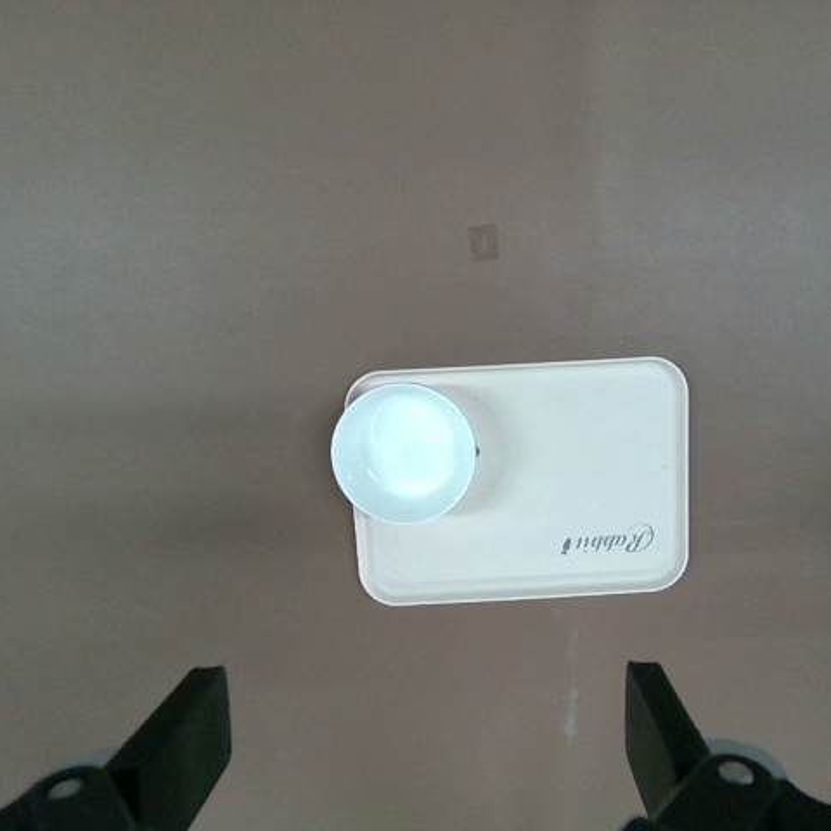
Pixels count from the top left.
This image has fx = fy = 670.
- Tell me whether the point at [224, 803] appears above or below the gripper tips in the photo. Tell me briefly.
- In the photo, the point at [224, 803] is below the gripper tips.
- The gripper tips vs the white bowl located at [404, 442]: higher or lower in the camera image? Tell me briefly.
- In the camera image, the gripper tips appear lower than the white bowl located at [404, 442].
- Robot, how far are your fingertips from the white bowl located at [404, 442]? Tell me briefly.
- Looks like 43 cm.
